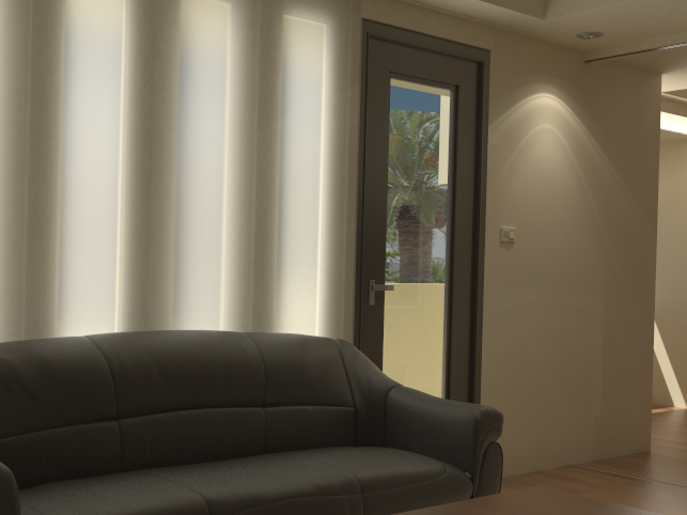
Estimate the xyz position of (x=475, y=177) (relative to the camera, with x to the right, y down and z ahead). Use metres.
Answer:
(0.75, -0.45, 5.45)

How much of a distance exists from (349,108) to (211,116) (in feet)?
2.76

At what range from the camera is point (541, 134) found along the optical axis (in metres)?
5.81

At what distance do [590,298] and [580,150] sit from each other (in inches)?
37.3

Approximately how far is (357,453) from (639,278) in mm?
3483

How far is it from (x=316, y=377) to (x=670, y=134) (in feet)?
19.0

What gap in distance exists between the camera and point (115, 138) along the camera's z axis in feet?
12.7

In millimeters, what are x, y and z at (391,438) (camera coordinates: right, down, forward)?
(210, 795, 4162)

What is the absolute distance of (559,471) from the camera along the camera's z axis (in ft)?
19.1

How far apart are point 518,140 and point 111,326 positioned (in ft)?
9.35

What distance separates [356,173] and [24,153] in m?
1.75

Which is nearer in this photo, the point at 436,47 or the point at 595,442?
the point at 436,47

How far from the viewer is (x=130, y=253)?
393cm

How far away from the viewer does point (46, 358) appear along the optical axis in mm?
3319

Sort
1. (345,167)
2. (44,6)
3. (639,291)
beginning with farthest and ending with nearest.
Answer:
(639,291) → (345,167) → (44,6)

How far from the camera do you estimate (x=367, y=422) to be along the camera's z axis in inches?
166

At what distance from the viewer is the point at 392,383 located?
4312 mm

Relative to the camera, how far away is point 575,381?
19.9 feet

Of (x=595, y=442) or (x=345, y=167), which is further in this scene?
(x=595, y=442)

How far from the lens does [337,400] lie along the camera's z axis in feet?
13.6

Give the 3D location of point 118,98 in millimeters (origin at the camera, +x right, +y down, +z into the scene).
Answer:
(-933, -657, 3887)

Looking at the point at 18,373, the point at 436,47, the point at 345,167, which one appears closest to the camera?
the point at 18,373
